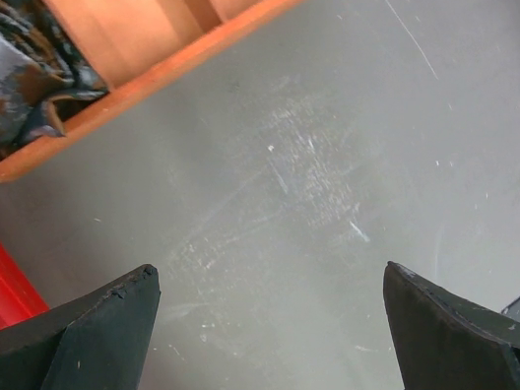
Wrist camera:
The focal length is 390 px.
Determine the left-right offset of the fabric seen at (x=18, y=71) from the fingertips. 0.126 meters to the left
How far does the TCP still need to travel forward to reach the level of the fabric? 0.098 meters
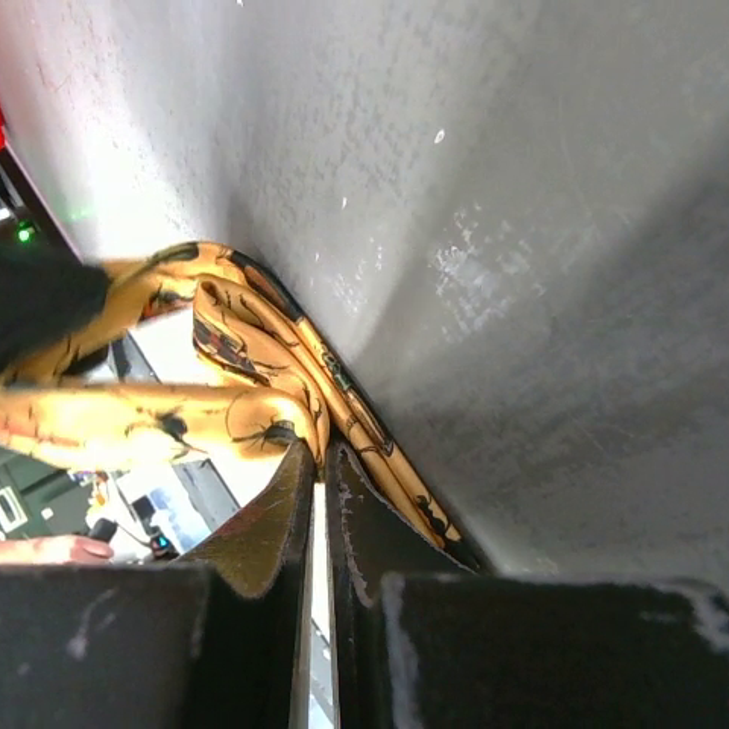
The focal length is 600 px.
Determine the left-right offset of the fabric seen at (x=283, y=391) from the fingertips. 0.009 meters to the left
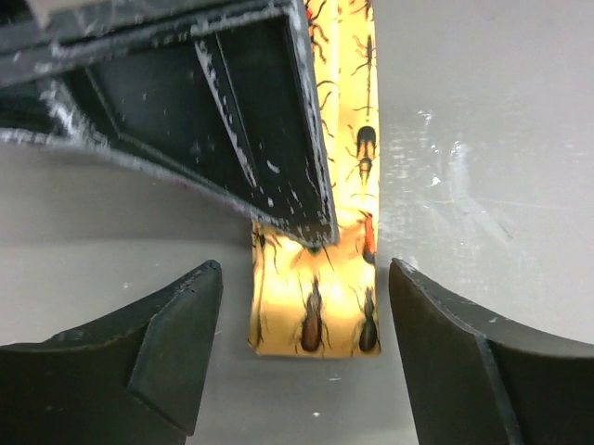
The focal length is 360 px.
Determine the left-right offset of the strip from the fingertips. 0.003 meters to the right
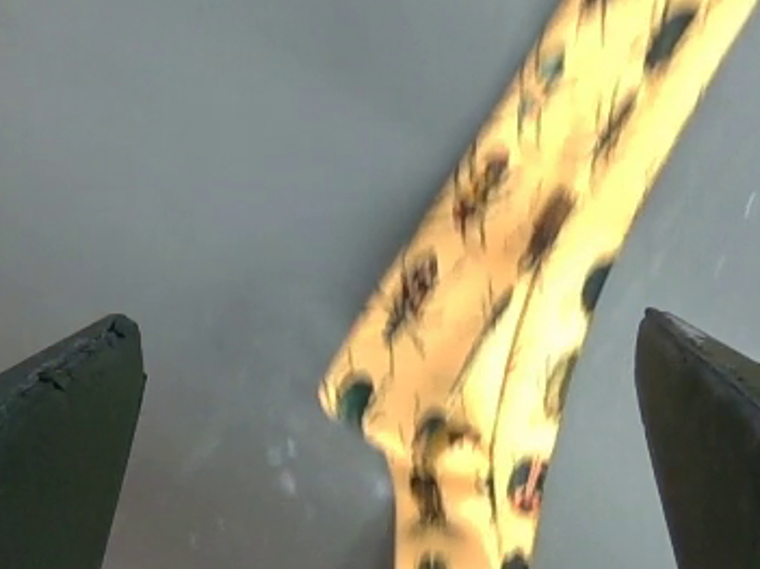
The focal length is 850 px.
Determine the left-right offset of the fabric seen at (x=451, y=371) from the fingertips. 0.021 meters to the right
